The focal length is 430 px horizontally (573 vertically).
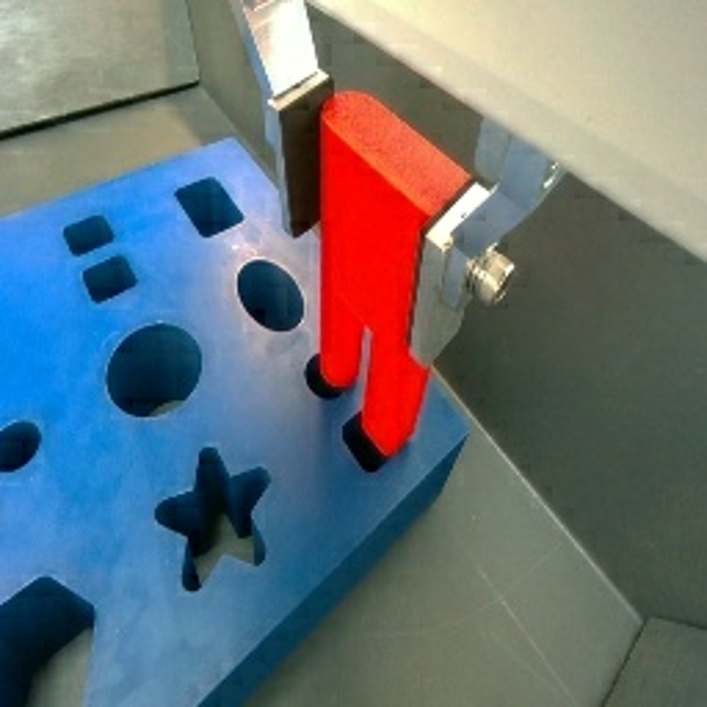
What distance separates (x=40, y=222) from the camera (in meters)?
0.243

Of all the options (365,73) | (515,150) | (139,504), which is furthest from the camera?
(365,73)

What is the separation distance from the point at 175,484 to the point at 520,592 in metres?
0.176

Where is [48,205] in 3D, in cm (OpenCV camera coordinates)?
(-17.5, -6.5, 25.1)

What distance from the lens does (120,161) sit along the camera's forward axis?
361 mm

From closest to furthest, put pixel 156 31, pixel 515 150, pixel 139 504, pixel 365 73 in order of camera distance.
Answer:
pixel 515 150 → pixel 139 504 → pixel 365 73 → pixel 156 31

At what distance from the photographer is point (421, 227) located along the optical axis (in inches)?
4.52

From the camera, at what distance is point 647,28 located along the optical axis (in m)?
0.060

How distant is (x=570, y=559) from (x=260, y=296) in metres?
0.210

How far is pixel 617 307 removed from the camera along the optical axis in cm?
20.9

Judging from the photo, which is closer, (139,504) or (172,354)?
(139,504)

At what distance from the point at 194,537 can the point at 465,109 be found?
0.723ft

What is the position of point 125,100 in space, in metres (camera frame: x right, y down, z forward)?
(-0.207, -0.179, 0.403)

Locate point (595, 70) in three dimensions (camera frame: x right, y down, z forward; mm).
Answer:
(37, -32, 64)

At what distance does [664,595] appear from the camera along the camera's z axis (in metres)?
0.214

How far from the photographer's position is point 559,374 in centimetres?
23.4

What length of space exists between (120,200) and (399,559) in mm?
227

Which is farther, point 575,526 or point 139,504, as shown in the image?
point 575,526

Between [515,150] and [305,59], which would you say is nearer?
[515,150]

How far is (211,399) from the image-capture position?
0.200 m

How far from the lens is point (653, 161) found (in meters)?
0.061

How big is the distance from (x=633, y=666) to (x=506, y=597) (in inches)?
2.34

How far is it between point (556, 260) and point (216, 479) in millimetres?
191
